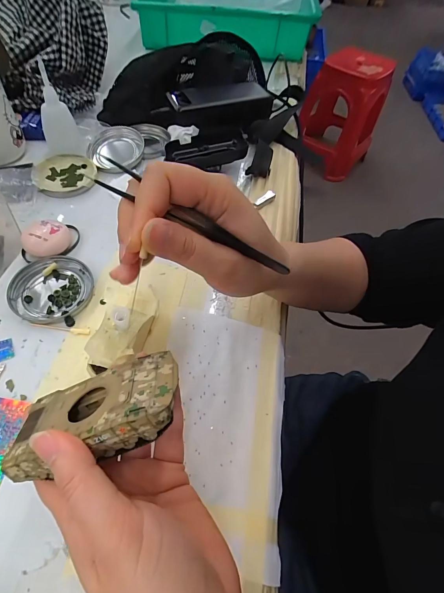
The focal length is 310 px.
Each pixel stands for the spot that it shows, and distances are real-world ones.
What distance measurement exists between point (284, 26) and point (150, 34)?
28.9 centimetres

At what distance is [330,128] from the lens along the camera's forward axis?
205.2cm

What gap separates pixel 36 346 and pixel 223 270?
195mm

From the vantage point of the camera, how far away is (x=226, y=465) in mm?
231

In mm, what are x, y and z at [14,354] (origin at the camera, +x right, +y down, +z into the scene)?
(-186, 52, 257)

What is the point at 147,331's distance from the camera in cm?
28.7

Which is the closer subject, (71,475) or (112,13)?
(71,475)

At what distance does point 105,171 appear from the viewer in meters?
0.416

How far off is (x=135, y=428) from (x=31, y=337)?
18.5cm

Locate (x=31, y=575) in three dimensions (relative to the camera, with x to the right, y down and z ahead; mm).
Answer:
(-120, 176, 178)

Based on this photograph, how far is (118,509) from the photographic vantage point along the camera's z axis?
125 mm

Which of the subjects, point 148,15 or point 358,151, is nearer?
point 148,15

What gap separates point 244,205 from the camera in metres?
0.192

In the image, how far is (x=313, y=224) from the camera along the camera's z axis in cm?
196.1

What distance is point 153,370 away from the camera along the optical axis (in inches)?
6.62

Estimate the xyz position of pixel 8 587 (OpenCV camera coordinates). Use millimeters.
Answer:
(-132, 179, 172)

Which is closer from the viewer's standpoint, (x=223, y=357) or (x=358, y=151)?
(x=223, y=357)

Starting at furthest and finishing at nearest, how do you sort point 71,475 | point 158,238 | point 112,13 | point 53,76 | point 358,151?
1. point 358,151
2. point 112,13
3. point 53,76
4. point 158,238
5. point 71,475

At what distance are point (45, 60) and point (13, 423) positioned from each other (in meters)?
0.487

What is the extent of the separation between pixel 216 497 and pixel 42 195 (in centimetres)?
38.0

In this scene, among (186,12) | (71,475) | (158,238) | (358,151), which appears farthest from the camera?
(358,151)

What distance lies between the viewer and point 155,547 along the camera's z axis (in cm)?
12.0

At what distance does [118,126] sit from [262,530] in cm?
49.5
